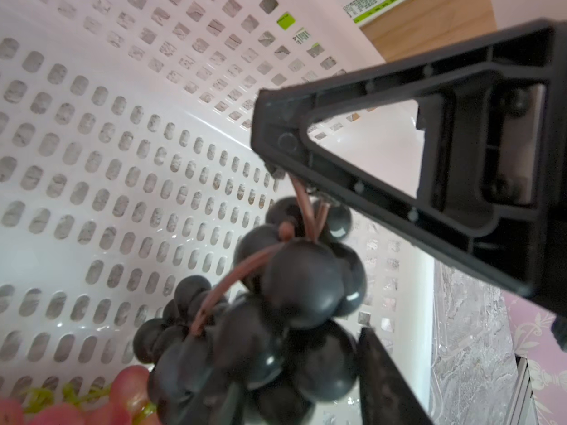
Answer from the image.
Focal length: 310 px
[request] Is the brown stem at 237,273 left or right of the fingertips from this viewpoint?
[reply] Left
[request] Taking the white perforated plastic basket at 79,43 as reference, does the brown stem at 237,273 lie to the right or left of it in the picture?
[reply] Right
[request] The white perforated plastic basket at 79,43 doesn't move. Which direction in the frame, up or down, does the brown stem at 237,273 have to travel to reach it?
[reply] Up
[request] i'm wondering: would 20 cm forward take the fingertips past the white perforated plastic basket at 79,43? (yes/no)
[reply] Yes
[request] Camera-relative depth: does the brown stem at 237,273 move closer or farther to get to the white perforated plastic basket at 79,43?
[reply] Farther
